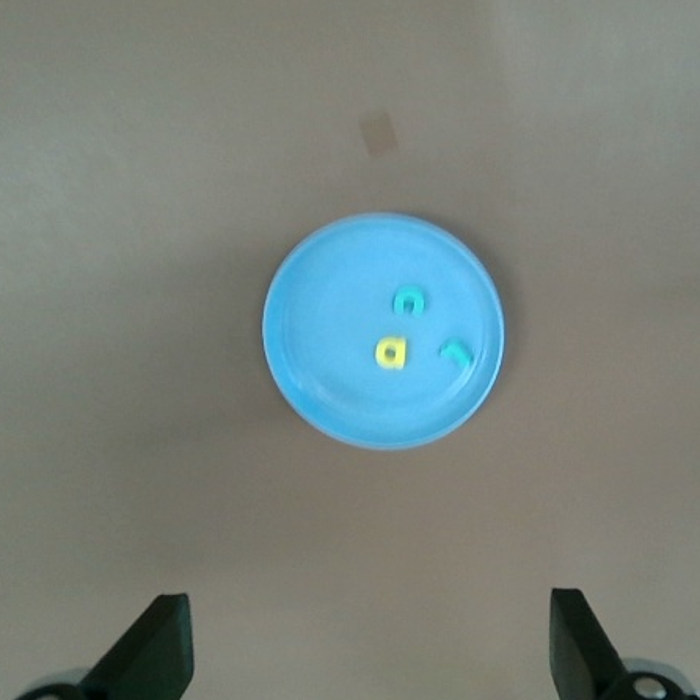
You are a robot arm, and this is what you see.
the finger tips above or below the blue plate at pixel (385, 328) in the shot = Below.
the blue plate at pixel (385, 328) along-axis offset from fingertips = 14.2 inches.
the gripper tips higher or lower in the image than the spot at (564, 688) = Higher.
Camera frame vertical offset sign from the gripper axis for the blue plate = Up.
